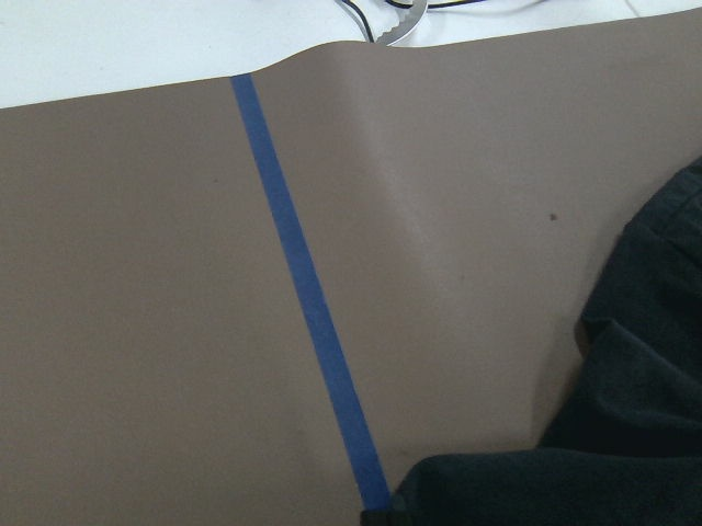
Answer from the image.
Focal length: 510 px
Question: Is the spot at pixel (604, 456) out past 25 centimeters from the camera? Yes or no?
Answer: no

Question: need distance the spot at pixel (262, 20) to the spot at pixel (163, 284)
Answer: 30.8 centimeters

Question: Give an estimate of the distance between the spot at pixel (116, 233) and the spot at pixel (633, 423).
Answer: 21.3 centimeters

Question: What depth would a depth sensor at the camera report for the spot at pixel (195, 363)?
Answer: 18.8 centimeters

